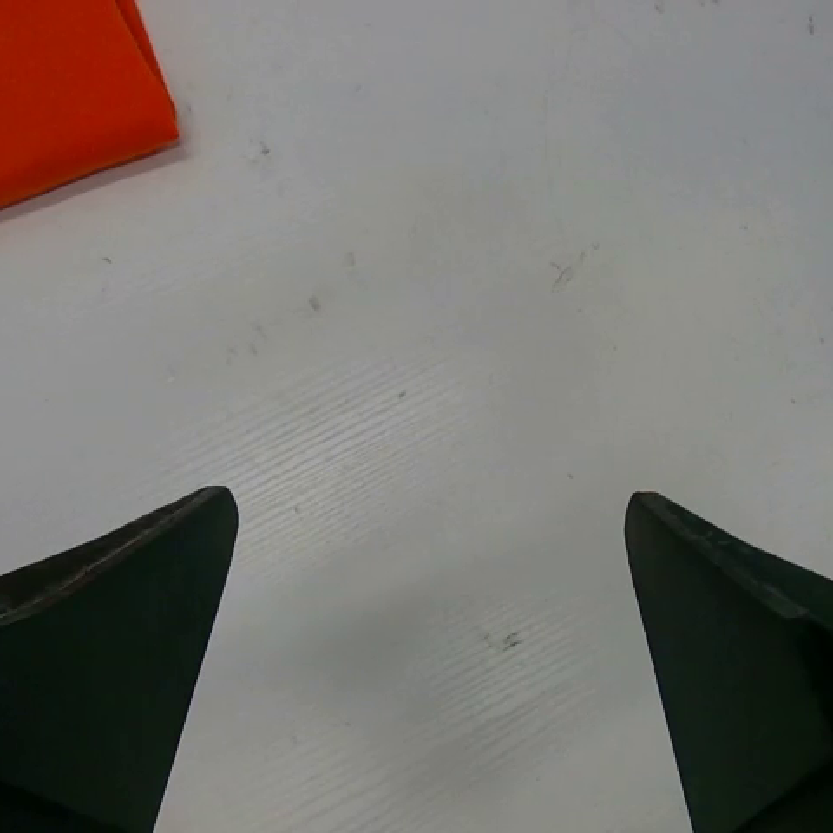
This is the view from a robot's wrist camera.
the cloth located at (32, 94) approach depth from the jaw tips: 229 mm
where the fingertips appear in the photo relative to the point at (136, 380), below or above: below
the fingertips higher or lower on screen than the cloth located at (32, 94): lower
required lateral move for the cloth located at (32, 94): left
